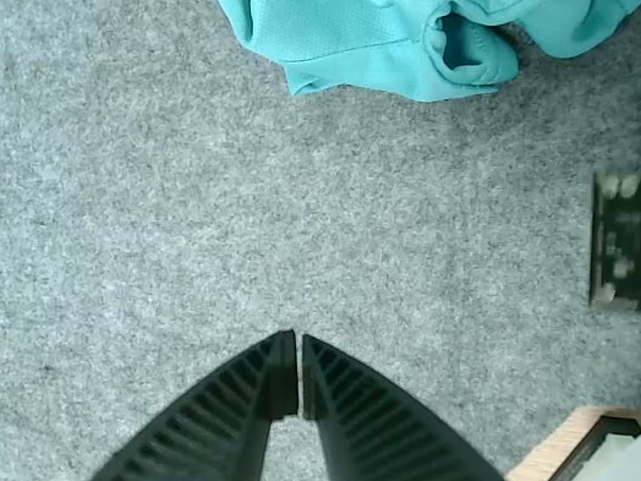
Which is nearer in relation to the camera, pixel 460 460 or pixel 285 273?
pixel 460 460

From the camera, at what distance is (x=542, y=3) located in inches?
7.39

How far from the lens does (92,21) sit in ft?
0.866

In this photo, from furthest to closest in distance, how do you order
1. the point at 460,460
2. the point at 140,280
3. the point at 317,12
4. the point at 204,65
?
the point at 140,280 → the point at 204,65 → the point at 317,12 → the point at 460,460

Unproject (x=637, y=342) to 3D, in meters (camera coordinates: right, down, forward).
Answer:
(0.126, 0.040, 0.217)

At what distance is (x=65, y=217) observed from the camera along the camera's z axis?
0.285 meters

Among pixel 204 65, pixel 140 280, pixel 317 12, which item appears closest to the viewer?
pixel 317 12

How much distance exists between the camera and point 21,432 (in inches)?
12.43

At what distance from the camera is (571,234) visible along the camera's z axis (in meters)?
0.218

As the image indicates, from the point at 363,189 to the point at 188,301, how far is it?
0.342 ft

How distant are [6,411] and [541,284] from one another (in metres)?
0.295

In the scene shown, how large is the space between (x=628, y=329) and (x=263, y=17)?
184 millimetres

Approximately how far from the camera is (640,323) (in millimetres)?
215

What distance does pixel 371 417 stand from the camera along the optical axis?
10.1 cm

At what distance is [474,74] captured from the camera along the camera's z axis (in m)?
0.192

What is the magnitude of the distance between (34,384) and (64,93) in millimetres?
159

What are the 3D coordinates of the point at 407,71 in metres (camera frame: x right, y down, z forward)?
(0.032, -0.062, 0.204)

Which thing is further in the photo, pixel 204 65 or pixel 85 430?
pixel 85 430

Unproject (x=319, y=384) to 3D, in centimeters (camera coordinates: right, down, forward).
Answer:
(0.0, 3.0, 11.3)

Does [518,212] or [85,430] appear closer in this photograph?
[518,212]

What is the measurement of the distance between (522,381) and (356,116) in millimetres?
132

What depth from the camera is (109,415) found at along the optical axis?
0.297m

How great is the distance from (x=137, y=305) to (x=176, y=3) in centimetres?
14.5
